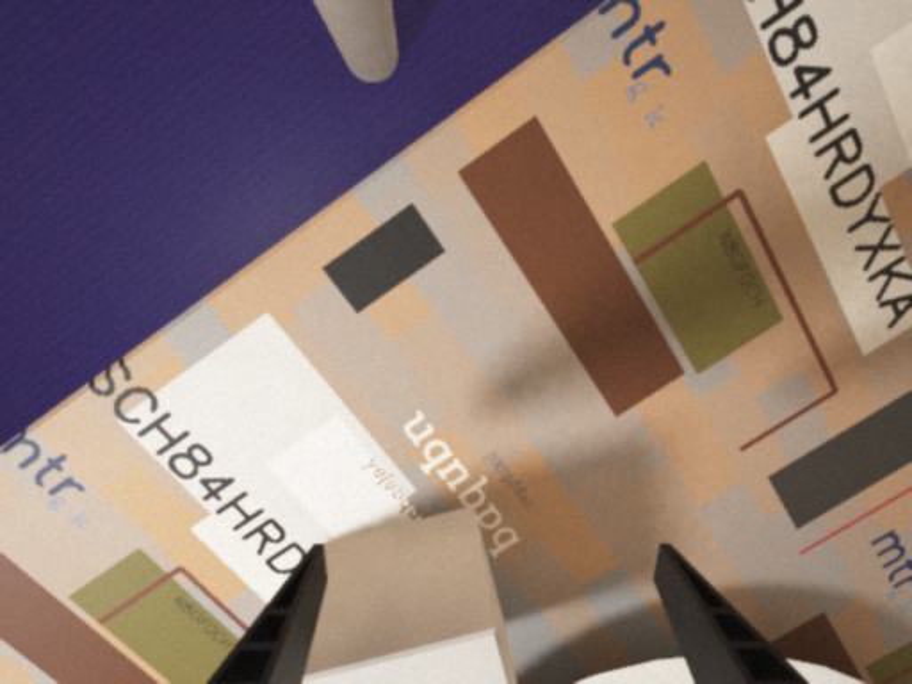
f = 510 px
<question>Going 10 cm along the direction the fingers point: short of pixel 802,125 still?
A: No
B: Yes</question>
<answer>A</answer>
<question>Going 7 cm along the direction the fingers point: short of pixel 572,642 still?
A: Yes
B: No</question>
<answer>B</answer>
<question>Going 10 cm along the direction the fingers point: short of pixel 284,269 still?
A: Yes
B: No</question>
<answer>B</answer>
